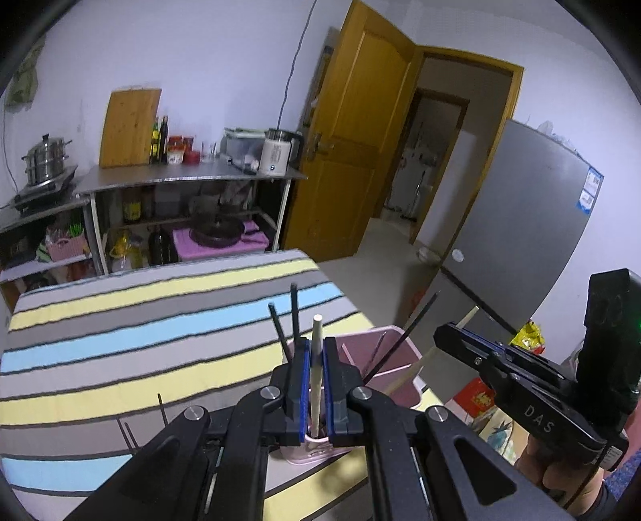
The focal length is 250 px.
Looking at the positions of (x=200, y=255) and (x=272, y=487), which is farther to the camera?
(x=200, y=255)

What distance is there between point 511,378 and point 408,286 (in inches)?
82.84

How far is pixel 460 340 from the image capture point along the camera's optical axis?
139 mm

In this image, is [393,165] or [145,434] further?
[393,165]

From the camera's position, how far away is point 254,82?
43.96 inches

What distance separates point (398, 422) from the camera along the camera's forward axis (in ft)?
0.208

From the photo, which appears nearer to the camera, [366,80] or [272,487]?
[272,487]

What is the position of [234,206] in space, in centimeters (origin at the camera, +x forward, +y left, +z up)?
(143.7, 51.7, 45.7)

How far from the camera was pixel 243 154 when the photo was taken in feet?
3.991

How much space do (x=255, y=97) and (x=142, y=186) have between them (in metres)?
0.865

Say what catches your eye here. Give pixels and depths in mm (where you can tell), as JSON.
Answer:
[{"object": "pink bin", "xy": [400, 353]}, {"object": "striped counter", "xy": [119, 353], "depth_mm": 275}, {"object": "pale chopstick", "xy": [316, 353], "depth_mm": 113}]

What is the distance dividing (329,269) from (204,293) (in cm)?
153.8

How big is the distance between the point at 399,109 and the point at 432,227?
162.7 centimetres

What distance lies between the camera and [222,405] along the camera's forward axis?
278mm

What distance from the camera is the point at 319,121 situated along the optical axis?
3.939 ft

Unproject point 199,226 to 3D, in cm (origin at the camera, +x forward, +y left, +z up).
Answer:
(123.9, 65.6, 29.7)

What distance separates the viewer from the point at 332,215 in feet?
5.718

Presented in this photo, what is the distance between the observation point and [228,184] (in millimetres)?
1334
